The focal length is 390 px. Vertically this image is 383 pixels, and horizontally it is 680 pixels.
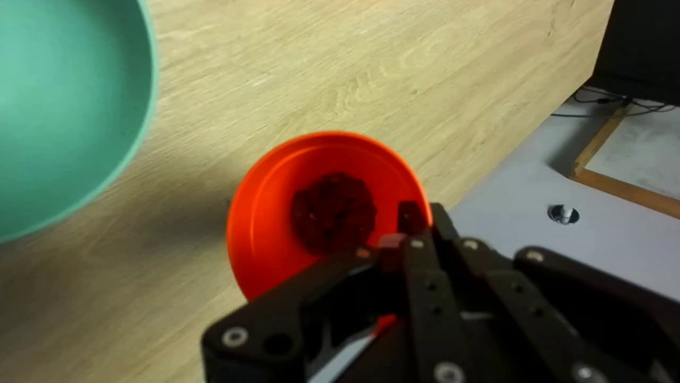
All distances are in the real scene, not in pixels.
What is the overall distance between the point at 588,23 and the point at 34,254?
3.241 feet

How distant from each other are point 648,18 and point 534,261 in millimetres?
1343

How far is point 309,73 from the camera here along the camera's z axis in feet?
1.12

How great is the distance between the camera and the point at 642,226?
3.401ft

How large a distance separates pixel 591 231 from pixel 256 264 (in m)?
1.14

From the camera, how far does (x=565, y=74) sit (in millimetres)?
844

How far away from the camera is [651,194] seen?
3.583 feet

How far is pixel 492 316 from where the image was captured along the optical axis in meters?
0.10

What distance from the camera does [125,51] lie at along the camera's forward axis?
18.8 centimetres

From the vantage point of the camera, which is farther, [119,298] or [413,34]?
[413,34]

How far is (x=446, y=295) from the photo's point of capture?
9.4 centimetres

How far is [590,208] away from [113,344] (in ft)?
3.95

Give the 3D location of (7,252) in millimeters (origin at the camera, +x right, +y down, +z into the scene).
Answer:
(-199, 35, 232)

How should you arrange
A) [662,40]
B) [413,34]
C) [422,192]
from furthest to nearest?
[662,40]
[413,34]
[422,192]

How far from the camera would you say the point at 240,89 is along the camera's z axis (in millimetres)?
300

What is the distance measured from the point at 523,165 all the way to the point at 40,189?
1.33 meters

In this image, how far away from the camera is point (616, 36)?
3.798ft

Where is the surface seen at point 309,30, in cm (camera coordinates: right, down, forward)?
(-2.8, -13.5, 32.4)

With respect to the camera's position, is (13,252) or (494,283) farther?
(13,252)

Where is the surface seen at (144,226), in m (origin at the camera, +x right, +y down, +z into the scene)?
(-0.146, 0.025, 0.287)

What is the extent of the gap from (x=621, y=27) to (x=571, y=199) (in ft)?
1.70

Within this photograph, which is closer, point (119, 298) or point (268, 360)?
point (268, 360)

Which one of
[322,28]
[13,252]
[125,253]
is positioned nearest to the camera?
[13,252]
